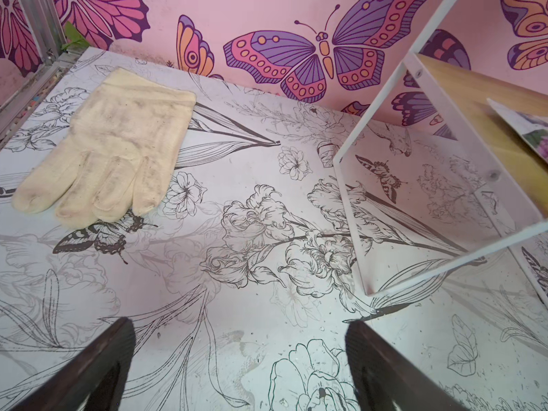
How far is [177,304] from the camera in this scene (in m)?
0.204

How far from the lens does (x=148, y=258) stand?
215 mm

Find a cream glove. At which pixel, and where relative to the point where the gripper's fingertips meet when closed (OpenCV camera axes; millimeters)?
(109, 149), offset (-183, -111, 155)

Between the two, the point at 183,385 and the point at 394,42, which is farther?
the point at 394,42

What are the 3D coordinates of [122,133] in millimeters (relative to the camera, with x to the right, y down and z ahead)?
(-191, -85, 265)

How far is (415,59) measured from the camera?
25.9 cm

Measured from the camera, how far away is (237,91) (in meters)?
0.413

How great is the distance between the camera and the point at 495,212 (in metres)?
0.465

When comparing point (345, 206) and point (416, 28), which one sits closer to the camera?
point (345, 206)

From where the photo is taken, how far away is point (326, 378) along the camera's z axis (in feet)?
0.719

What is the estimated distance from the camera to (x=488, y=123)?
0.692 feet

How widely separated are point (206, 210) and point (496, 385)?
0.354 m

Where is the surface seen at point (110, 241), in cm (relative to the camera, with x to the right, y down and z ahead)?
(-16.3, 3.4, 20.9)

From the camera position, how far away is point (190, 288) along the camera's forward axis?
21.5 cm

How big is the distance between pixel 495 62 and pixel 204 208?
600mm

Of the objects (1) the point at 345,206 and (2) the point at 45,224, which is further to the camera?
(1) the point at 345,206

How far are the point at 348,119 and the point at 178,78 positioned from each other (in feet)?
1.085

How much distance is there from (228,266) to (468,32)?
21.67 inches
